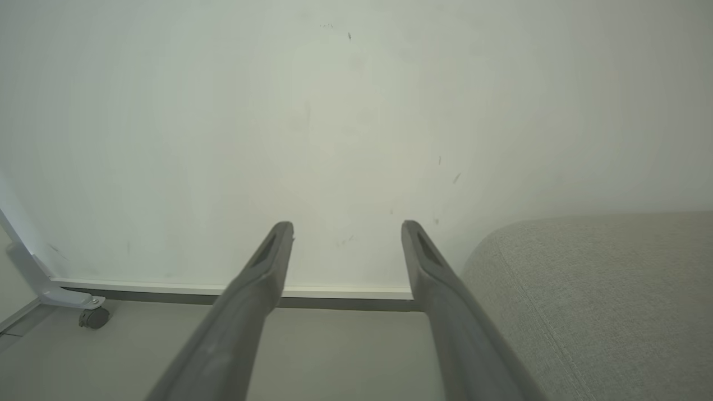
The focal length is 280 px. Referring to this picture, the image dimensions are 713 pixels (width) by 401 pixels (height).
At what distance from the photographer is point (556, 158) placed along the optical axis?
0.454 m

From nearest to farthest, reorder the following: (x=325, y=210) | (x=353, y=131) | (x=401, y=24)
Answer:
(x=401, y=24)
(x=353, y=131)
(x=325, y=210)

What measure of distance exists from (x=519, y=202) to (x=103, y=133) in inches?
32.54

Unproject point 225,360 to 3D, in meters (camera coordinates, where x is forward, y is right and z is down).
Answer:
(0.060, -0.031, 0.037)

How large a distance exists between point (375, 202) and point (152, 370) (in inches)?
23.77

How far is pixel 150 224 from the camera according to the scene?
24.72 inches

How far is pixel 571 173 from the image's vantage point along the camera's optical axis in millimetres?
459

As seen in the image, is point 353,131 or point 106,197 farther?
point 106,197

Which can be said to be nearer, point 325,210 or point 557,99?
point 557,99

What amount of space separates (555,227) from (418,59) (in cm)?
30.9

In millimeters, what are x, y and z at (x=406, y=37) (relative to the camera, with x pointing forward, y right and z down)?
(420, 75, -242)

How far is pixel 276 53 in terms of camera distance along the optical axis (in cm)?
45.4

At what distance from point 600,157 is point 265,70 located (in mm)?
573

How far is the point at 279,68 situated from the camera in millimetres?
462

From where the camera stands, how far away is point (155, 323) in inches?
26.11

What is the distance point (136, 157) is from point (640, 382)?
79.7cm

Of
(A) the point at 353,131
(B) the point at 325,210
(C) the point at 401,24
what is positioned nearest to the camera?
(C) the point at 401,24

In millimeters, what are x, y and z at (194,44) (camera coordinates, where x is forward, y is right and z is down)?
(464, -268, -260)

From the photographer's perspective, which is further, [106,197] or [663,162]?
[106,197]

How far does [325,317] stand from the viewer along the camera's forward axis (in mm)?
640

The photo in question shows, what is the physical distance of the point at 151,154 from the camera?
0.556 meters

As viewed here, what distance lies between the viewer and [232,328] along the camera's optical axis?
67mm

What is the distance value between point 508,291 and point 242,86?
1.664ft
